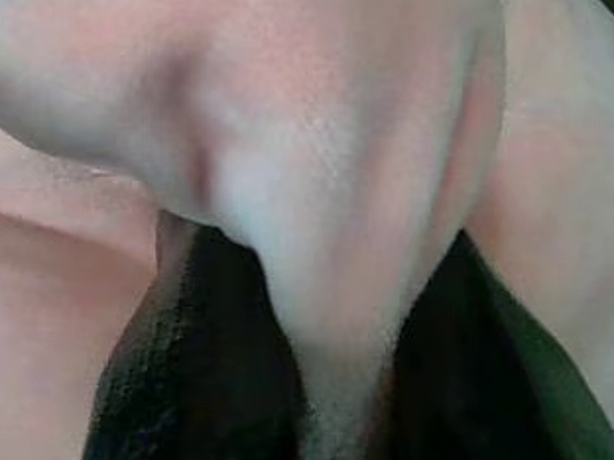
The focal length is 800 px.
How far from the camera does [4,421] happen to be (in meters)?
0.104

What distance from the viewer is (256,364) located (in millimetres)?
61

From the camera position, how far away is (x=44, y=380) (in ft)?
0.338

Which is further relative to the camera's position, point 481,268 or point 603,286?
point 603,286

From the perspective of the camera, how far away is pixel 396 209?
63mm

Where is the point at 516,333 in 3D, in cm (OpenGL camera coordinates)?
(1.6, -0.8, -6.5)

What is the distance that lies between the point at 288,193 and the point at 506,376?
2.2cm

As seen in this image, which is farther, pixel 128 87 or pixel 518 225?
pixel 518 225

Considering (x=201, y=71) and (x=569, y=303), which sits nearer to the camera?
(x=201, y=71)

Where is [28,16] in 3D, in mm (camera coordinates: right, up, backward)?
(-21, 16, -59)

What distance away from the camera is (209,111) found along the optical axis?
0.062m

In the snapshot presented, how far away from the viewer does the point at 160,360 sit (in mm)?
61

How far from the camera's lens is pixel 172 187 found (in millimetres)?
65

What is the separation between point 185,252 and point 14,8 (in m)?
0.023

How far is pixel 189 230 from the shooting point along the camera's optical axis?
67 millimetres

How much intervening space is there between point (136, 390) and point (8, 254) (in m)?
0.051

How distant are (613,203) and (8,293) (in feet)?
0.282

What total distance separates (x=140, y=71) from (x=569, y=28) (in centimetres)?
8.6

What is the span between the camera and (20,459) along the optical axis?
0.341 feet

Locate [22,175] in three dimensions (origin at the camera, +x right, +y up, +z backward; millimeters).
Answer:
(-38, 7, -104)

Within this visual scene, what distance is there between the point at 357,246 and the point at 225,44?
0.019 m
